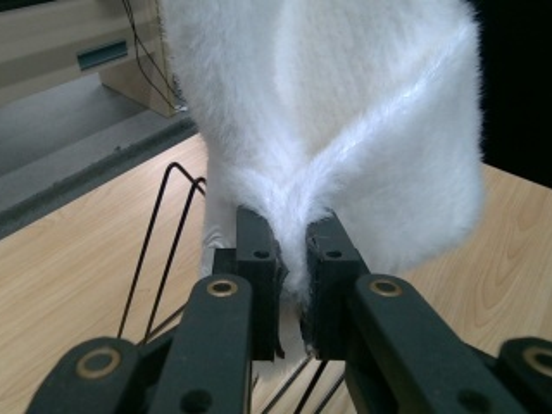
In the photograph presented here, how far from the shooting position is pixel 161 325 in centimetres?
35.6

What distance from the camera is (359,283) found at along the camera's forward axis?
7.0 centimetres

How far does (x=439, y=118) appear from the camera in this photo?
3.90 inches

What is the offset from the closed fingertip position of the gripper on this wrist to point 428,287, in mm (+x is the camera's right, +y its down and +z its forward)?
(164, 79, 304)

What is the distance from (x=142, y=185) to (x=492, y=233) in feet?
1.50

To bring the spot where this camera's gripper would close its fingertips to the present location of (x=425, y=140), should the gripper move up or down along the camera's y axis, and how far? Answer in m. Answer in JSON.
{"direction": "up", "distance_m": 0.025}

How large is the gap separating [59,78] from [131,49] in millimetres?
324

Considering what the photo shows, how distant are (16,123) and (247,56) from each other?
198.5 cm

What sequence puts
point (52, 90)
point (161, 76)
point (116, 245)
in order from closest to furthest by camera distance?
point (116, 245), point (161, 76), point (52, 90)

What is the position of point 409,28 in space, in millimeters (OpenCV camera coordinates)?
(33, -44, 95)

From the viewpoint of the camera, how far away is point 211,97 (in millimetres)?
86

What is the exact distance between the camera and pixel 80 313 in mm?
359

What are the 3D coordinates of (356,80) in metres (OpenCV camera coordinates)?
(0.020, -0.032, 0.096)

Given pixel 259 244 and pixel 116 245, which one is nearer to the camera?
pixel 259 244

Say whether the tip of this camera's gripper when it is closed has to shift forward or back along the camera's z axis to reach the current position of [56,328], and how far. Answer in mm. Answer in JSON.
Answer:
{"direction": "forward", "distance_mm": 231}

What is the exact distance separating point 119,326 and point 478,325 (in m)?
0.35

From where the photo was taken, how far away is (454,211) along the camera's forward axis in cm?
11.0

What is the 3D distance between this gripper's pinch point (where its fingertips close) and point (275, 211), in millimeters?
25

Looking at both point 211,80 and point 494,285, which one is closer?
point 211,80

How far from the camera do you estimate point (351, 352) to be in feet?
0.24

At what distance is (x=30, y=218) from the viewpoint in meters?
1.21

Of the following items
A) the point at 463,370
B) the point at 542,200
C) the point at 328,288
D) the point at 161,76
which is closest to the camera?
the point at 463,370

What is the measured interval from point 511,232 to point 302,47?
49.7 centimetres

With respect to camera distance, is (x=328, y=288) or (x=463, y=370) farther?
(x=328, y=288)

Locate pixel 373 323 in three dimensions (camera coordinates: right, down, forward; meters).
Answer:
(0.015, 0.019, 0.061)

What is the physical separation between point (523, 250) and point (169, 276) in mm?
415

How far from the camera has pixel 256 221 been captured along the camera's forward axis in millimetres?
87
